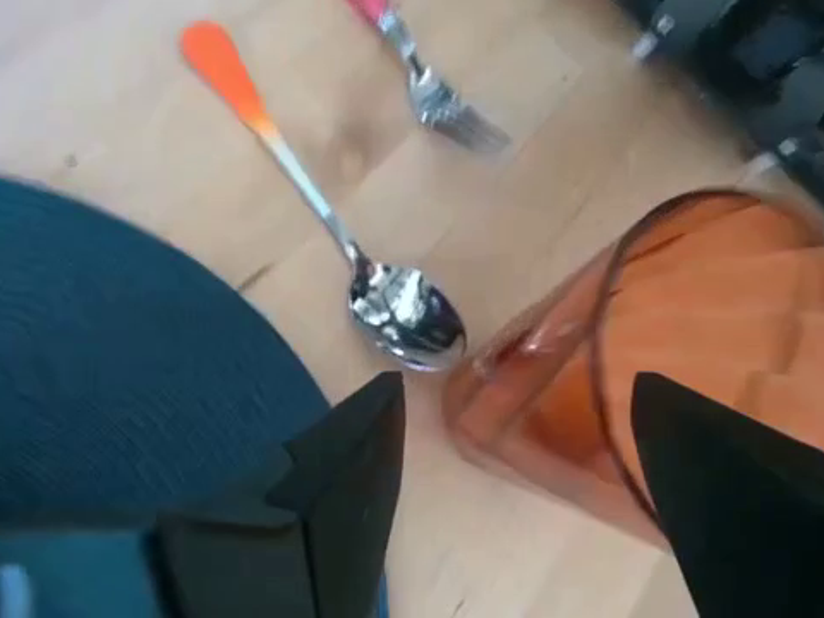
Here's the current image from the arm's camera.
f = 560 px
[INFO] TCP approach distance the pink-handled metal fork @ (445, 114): 0.24 m
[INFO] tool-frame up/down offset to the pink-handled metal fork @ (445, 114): 0.05 m up
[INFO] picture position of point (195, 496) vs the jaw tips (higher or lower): Lower
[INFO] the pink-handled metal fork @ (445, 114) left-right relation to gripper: Left
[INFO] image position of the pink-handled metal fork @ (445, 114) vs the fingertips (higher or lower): Higher
